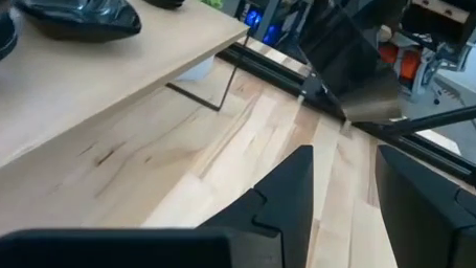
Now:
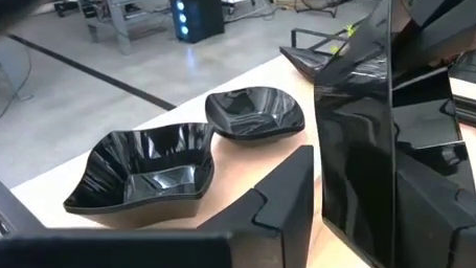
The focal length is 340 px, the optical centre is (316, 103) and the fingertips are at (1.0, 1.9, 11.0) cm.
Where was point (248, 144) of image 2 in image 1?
[59, 35]
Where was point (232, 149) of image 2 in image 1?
[35, 34]
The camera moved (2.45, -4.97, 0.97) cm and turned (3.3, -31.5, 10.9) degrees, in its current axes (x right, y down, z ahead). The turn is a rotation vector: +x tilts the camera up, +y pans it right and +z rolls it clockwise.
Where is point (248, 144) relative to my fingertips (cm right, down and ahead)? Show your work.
Same point in image 1: (59, 35)
Lens distortion: small
With the camera's turn undone = (59, 35) rotated by (-3.3, 31.5, -10.9) degrees = (278, 91)
Disparity in y = 91 - 144 = -53 px
Pixels from centre = 91 - 103 = -12 px
Depth = (focal length * move down - pixels from centre * move ahead) / disparity = (340 * (-4.97) - (-12) * 0.97) / (-53) = (-1689.8 - (-11.64)) / (-53) = -1678.16 / (-53) = 31.7 cm
Right of the camera = (x - centre x) * depth / focal length = (248 - 316) * 31.7 / 340 = -6.3 cm
Down from the camera = (y - centre y) * depth / focal length = (144 - 103) * 31.7 / 340 = 3.8 cm
From the fingertips = (right, down, depth) - fingertips = (-6.3, 3.8, 31.7) - (1.0, 1.9, 11.0) = (-7.3, 1.9, 20.7) cm
If I closed now, would that point be between the fingertips? no
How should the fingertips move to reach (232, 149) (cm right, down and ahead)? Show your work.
Same point in image 1: (35, 34)
Lens distortion: small
With the camera's turn undone = (35, 34) rotated by (-3.3, 31.5, -10.9) degrees = (264, 94)
Disparity in y = 94 - 149 = -55 px
Pixels from centre = 94 - 103 = -9 px
Depth = (focal length * move down - pixels from centre * move ahead) / disparity = (340 * (-4.97) - (-9) * 0.97) / (-55) = (-1689.8 - (-8.73)) / (-55) = -1681.07 / (-55) = 30.6 cm
Right of the camera = (x - centre x) * depth / focal length = (232 - 316) * 30.6 / 340 = -7.6 cm
Down from the camera = (y - centre y) * depth / focal length = (149 - 103) * 30.6 / 340 = 4.1 cm
From the fingertips = (right, down, depth) - fingertips = (-7.6, 4.1, 30.6) - (1.0, 1.9, 11.0) = (-8.6, 2.2, 19.6) cm
If I closed now, would that point be between the fingertips? no
